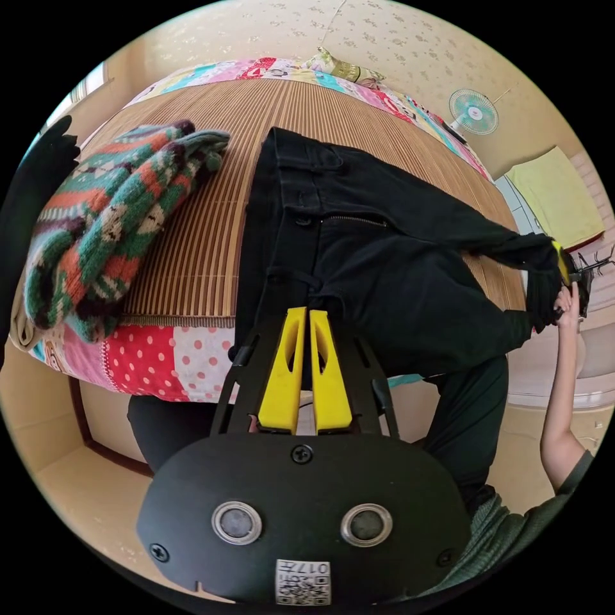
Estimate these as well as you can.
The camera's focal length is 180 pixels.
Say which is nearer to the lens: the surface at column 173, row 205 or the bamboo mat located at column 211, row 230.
The surface at column 173, row 205, I think.

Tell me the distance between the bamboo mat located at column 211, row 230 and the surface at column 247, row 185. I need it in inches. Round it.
That's roughly 4 in.

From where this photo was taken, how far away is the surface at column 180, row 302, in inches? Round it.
About 7 in.

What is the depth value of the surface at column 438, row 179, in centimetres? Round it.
The camera is 42 cm from the surface at column 438, row 179.

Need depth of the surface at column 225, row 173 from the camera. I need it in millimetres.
It's about 231 mm away.

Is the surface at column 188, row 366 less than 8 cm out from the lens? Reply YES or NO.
NO.

